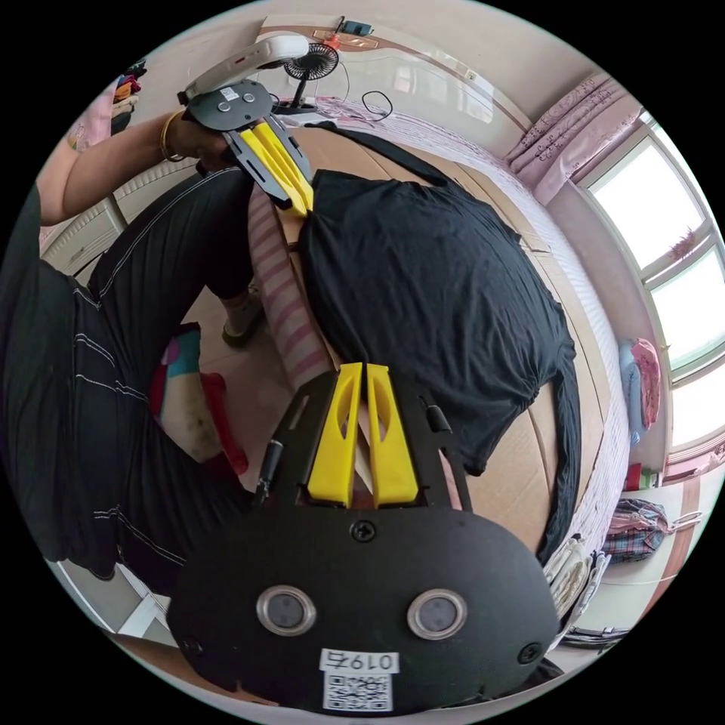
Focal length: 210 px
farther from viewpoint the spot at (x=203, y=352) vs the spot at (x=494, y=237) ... the spot at (x=203, y=352)
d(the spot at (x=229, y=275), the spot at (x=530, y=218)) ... 160.7cm
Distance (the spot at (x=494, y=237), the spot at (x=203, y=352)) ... 127.7cm
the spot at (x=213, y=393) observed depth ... 75.9cm
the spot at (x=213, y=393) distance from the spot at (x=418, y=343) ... 86.5cm
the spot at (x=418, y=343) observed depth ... 29.0cm
